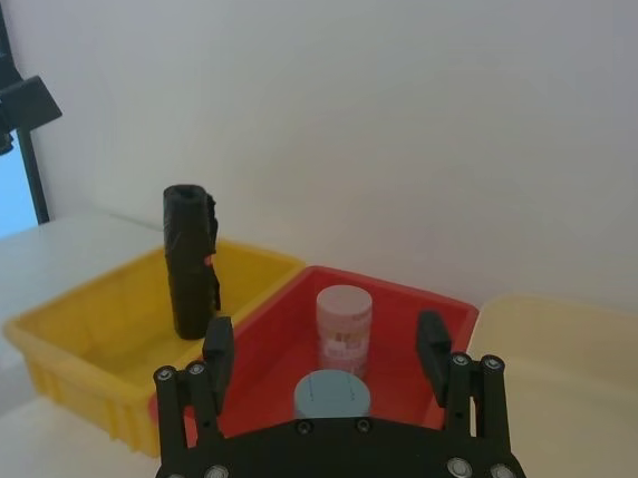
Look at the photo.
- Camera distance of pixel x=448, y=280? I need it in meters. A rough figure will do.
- That's 0.52 meters.
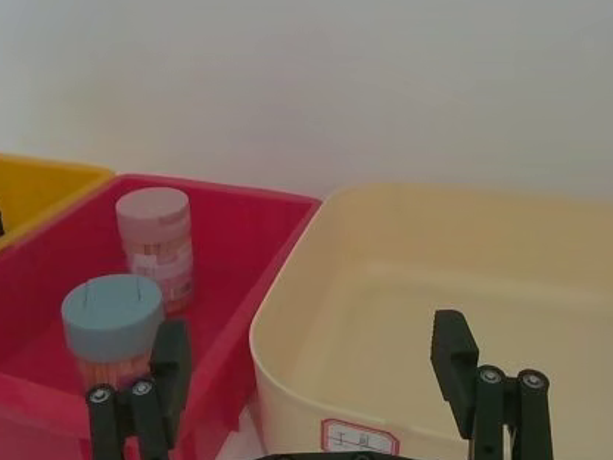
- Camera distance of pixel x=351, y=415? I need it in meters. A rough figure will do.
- That's 0.22 meters.
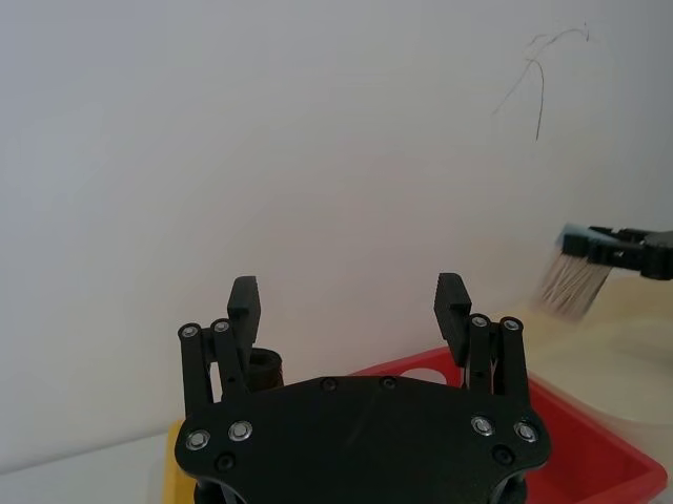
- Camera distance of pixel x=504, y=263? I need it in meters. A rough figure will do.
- That's 0.61 meters.
